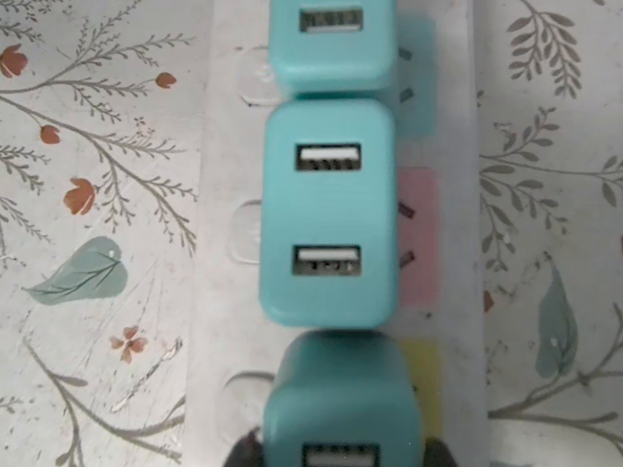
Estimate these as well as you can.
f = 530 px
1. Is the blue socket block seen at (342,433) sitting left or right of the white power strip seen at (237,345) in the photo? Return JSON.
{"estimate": "right"}
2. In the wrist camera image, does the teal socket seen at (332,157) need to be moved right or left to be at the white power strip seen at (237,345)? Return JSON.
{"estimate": "left"}
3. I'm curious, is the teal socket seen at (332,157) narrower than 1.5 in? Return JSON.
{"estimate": true}
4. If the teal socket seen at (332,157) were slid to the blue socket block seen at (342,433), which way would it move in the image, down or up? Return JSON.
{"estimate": "down"}
